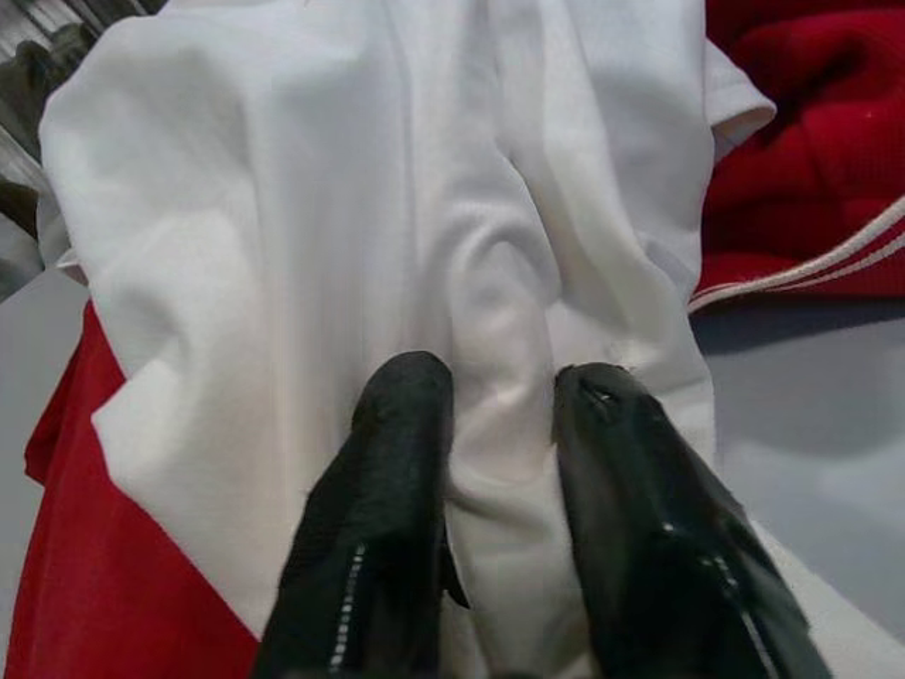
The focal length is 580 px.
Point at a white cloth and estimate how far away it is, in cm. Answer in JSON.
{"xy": [316, 190], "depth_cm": 10.0}
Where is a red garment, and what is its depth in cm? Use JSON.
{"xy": [799, 190], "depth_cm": 13.6}
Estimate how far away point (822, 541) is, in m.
0.109
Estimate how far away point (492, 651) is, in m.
0.083
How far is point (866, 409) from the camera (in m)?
0.123
